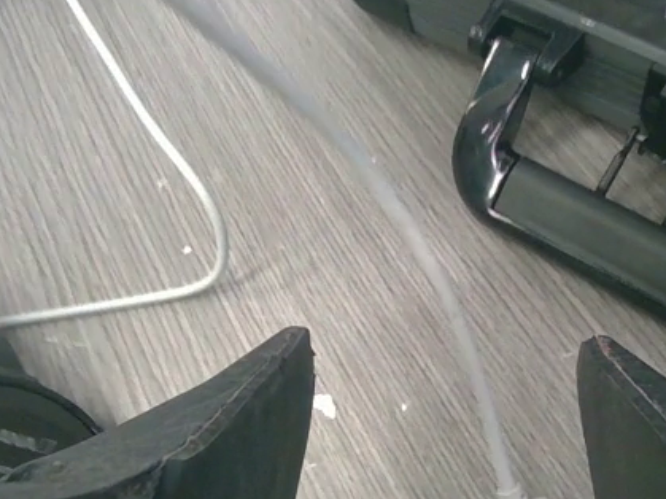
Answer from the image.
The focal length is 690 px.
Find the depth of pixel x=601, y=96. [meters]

Around 0.23 m

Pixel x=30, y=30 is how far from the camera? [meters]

Around 0.35 m

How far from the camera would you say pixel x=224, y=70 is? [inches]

Around 12 in

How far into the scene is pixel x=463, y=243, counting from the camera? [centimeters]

Around 24 cm

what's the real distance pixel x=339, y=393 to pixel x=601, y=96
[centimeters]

Around 14 cm

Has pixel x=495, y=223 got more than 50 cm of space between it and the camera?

No

